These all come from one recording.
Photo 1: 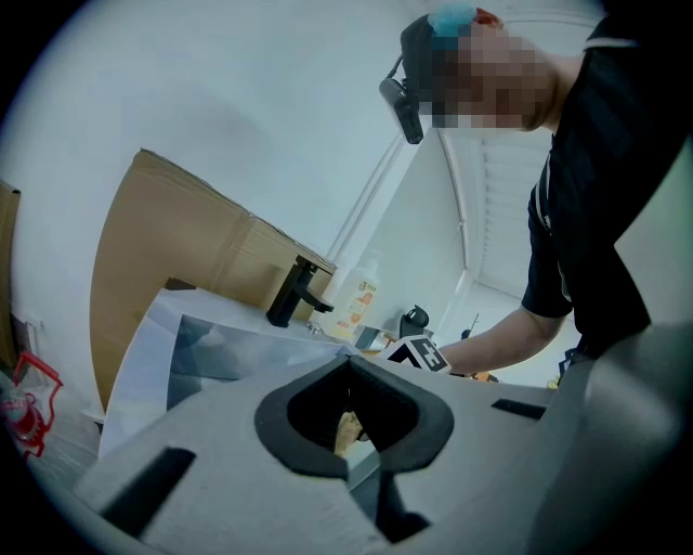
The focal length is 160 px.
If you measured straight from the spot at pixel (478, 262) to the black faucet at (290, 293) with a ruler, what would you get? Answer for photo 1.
435.1 centimeters
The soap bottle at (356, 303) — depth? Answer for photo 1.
47.7 centimeters
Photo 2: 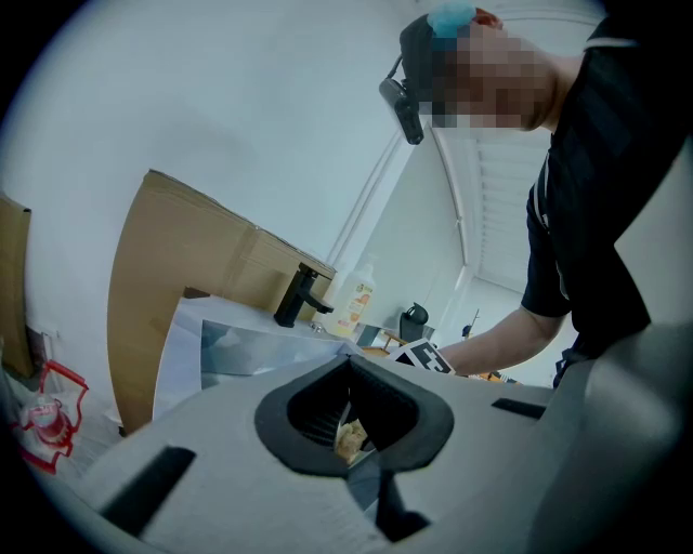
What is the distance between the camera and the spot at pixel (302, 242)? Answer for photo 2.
50.9 centimeters
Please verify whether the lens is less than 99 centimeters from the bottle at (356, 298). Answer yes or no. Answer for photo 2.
yes
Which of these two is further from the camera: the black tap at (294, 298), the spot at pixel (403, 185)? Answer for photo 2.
the spot at pixel (403, 185)
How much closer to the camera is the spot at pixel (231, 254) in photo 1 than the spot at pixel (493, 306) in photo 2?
278.4 centimeters
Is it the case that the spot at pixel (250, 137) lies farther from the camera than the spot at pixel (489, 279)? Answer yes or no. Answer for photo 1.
no
